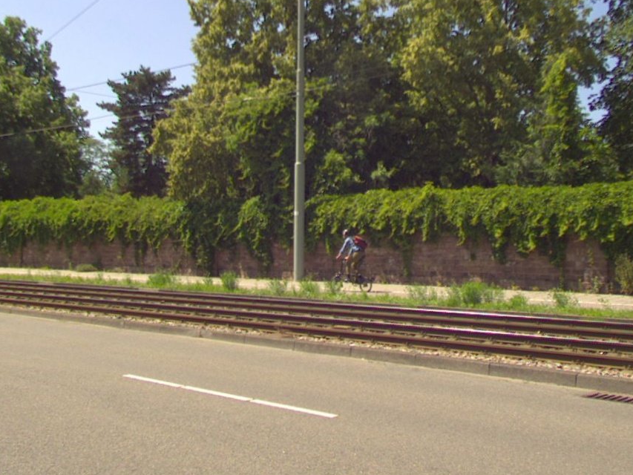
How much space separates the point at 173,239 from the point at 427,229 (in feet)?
40.3

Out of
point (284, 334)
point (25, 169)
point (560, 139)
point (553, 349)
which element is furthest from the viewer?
point (25, 169)

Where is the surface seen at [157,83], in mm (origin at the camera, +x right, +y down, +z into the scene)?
(-13826, -13028, 63550)

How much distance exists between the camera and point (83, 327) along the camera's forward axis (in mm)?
12584

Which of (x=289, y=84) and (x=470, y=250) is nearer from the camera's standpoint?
(x=470, y=250)

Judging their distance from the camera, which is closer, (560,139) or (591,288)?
(591,288)

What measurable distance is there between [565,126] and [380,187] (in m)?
8.00

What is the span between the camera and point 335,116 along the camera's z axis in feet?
109

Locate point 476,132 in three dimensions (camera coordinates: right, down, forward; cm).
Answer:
(665, -424, 3103)

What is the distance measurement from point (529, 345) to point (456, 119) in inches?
847

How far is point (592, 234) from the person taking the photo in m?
20.1

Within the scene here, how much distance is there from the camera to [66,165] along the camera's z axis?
52.1 m

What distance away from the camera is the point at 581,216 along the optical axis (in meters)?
20.1

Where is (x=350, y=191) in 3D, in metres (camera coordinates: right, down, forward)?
(1.17, -1.56, 25.86)

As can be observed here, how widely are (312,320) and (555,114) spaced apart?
12.3m

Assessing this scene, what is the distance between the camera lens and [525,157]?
76.2 ft

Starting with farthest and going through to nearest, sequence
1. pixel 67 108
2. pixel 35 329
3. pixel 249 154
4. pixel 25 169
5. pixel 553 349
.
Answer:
1. pixel 67 108
2. pixel 25 169
3. pixel 249 154
4. pixel 35 329
5. pixel 553 349

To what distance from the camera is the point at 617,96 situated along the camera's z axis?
1102 inches

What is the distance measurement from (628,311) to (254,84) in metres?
17.7

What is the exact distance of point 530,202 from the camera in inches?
830

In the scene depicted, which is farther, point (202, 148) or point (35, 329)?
point (202, 148)

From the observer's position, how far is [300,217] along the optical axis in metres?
26.0

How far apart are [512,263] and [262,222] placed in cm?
958
